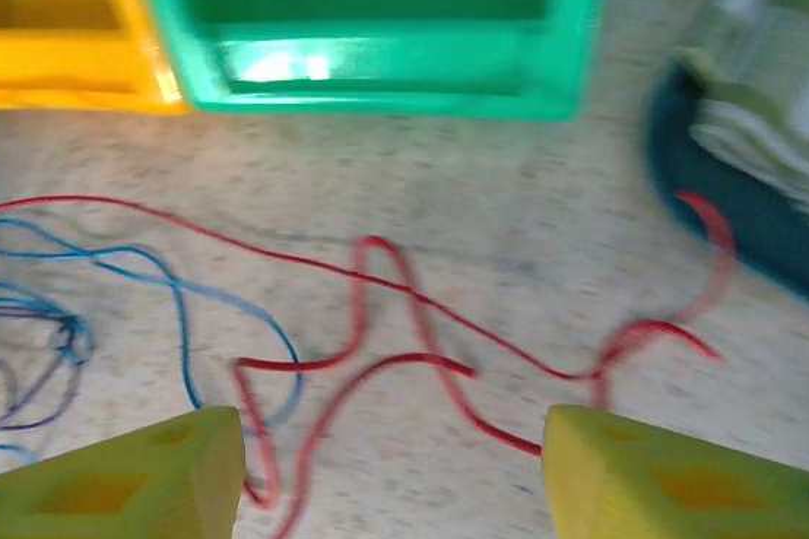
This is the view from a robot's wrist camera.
[request] How far are you from the yellow bin @ (38, 51)? Measure from the fingertips.
[reply] 17.3 centimetres.
[request] Distance from the end of the fingers to the green-and-white checked cloth @ (765, 48), please.
[reply] 14.6 centimetres.
[request] What is the projected distance from the fingertips to the blue tray @ (805, 256) along the approach direction?
[reply] 7.0 centimetres.
[request] Tell me whether the blue tray @ (805, 256) is left or right of the end effector.
[reply] Right.
